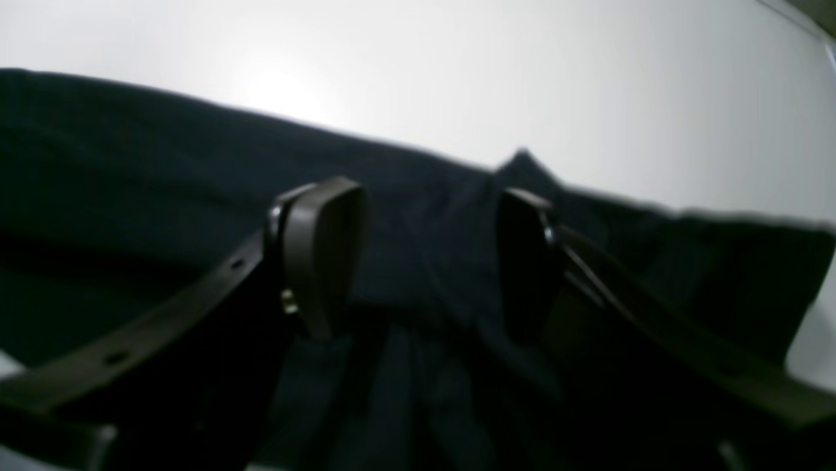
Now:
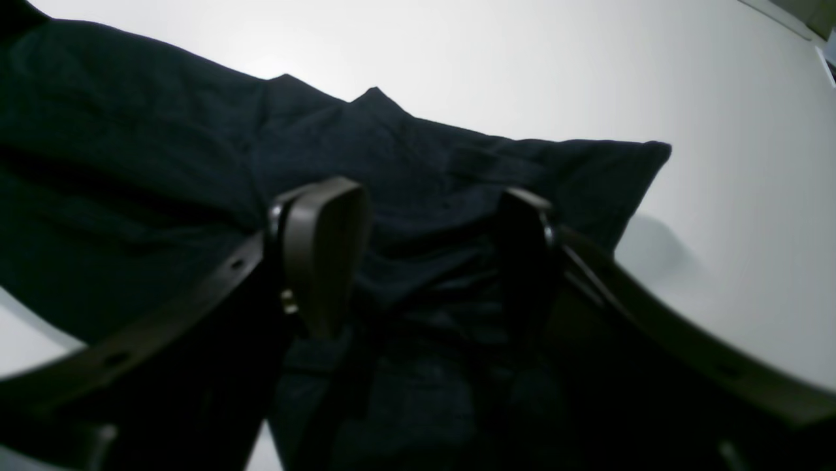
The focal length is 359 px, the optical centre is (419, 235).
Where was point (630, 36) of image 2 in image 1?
[640, 53]
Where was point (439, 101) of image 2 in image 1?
[445, 126]
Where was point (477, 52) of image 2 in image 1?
[483, 72]
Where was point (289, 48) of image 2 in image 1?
[291, 72]
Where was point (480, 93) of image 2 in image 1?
[486, 117]
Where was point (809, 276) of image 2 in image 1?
[827, 306]
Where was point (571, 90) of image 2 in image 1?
[580, 112]
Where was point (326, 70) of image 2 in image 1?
[329, 96]
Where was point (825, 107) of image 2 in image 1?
out of view
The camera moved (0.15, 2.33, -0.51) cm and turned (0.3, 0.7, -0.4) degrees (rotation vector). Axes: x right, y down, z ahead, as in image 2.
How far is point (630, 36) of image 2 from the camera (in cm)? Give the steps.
Match in image 1: (640, 53)
Lens distortion: small
Without the rotation = (640, 53) rotated by (-0.3, -0.7, 0.4) degrees = (635, 58)
Parallax in y = 58 - 36 = 22 px
Pixels from centre = 58 - 235 = -177 px
Depth = (focal length * move down - pixels from centre * move ahead) / parallax = (359 * 2.33 - (-177) * (-0.51)) / 22 = (836.47 - 90.27) / 22 = 746.2 / 22 = 33.9 cm
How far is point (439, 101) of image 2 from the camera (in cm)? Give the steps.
Match in image 1: (445, 126)
Lens distortion: small
Without the rotation = (445, 126) rotated by (-0.3, -0.7, 0.4) degrees = (441, 128)
Parallax in y = 128 - 101 = 27 px
Pixels from centre = 128 - 235 = -107 px
Depth = (focal length * move down - pixels from centre * move ahead) / parallax = (359 * 2.33 - (-107) * (-0.51)) / 27 = (836.47 - 54.57) / 27 = 781.9 / 27 = 29.0 cm
